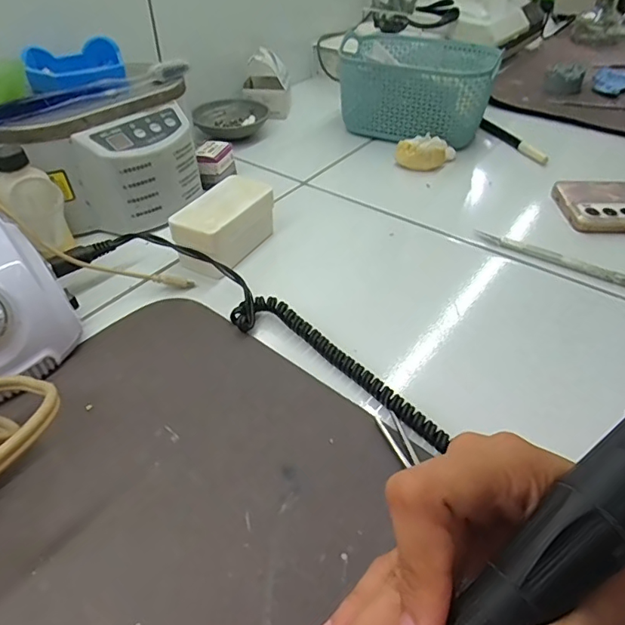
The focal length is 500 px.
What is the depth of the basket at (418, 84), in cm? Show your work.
Endpoints: (337, 72), (497, 72)
Physical size ≈ 18.3 cm
Size in the image = 497 − 337 = 160 px
Depth = focal length × physical size ÷ size in the image = 500 × 18.3 ÷ 160 = 57.2 cm
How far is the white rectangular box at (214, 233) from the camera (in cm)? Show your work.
Endpoints: (179, 258), (273, 192)
Physical size ≈ 9.0 cm
Size in the image = √((273 − 179)² + (258 − 192)²) = 115 px
Depth = focal length × physical size ÷ size in the image = 500 × 9.0 ÷ 115 = 39.1 cm
